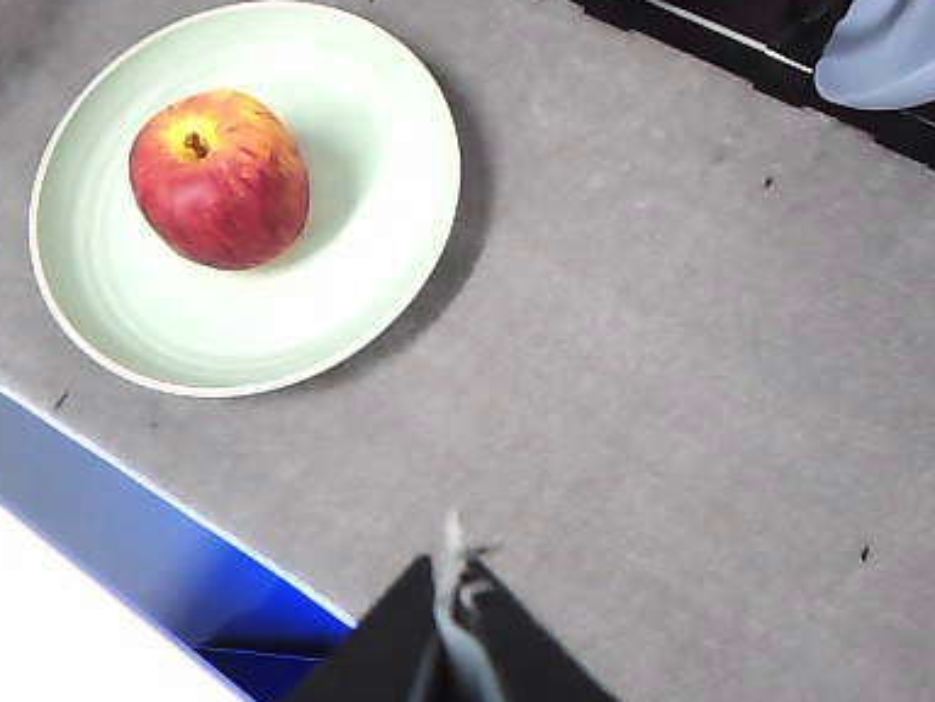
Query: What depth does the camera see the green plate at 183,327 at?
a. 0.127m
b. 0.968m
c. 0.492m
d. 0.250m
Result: c
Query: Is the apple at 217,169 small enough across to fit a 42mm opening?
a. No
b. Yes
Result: a
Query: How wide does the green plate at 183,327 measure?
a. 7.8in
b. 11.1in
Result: a
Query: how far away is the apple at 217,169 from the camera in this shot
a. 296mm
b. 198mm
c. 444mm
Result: c
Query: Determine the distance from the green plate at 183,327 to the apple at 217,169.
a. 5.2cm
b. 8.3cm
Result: b
